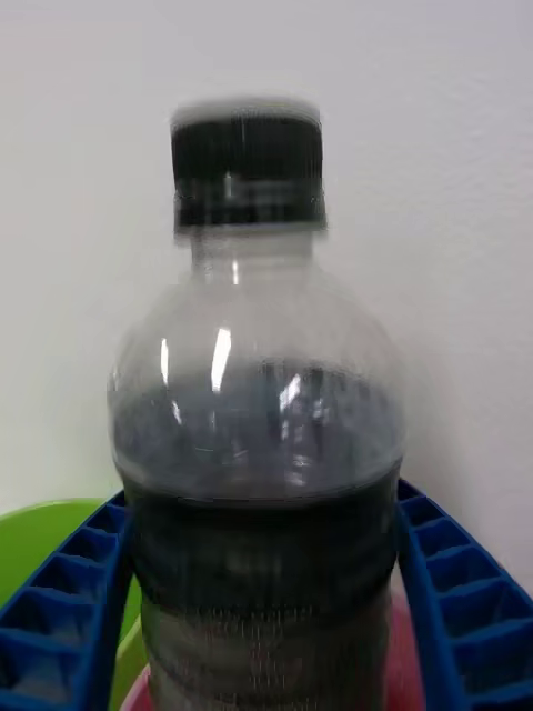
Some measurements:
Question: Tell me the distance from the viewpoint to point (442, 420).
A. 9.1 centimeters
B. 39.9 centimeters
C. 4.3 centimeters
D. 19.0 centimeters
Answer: D

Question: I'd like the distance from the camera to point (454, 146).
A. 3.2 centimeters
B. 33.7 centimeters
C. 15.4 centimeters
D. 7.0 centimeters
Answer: C

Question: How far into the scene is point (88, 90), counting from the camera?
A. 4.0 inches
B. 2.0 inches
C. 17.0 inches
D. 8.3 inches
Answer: D

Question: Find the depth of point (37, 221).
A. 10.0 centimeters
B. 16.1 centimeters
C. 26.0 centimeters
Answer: C

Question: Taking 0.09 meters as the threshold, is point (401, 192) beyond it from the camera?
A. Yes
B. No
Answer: A

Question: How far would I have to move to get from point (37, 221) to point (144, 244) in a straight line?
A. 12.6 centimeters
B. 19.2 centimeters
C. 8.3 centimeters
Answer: C

